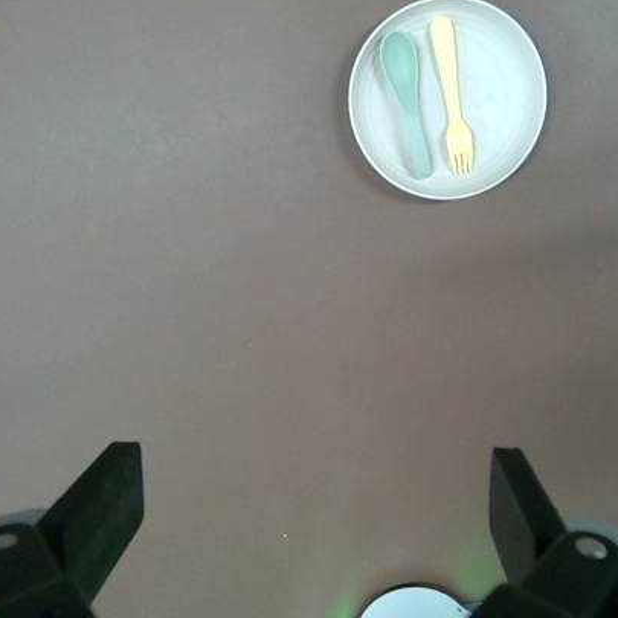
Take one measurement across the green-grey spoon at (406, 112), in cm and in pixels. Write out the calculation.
Real span ≈ 14.7 cm
Opposite edges: (395, 32), (416, 177)
Span in pixels = √((416 - 395)² + (177 - 32)²) = 147 px
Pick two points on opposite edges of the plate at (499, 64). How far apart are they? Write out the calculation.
Real span ≈ 20.1 cm
Opposite edges: (348, 97), (545, 97)
Span in pixels = 545 - 348 = 197 px
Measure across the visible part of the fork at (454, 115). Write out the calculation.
Real span ≈ 15.9 cm
Opposite edges: (438, 17), (465, 174)
Span in pixels = √((465 - 438)² + (174 - 17)²) = 159 px
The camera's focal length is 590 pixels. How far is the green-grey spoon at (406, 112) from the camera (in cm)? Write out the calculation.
Depth = focal length × real span / span in pixels = 590 × 14.7 / 147 = 59.0 cm
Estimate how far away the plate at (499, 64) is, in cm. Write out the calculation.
Depth = focal length × real span / span in pixels = 590 × 20.1 / 197 = 60.2 cm
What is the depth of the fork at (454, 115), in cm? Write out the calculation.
Depth = focal length × real span / span in pixels = 590 × 15.9 / 159 = 59.0 cm
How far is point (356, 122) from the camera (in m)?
0.61
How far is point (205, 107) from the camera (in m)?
0.61
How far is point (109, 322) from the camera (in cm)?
65.9
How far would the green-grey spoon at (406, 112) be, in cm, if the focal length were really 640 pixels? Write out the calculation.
Depth = focal length × real span / span in pixels = 640 × 14.7 / 147 = 64.0 cm
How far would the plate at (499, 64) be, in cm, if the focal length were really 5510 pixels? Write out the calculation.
Depth = focal length × real span / span in pixels = 5510 × 20.1 / 197 = 562.2 cm
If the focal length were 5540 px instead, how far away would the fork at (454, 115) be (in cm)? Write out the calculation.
Depth = focal length × real span / span in pixels = 5540 × 15.9 / 159 = 554.0 cm
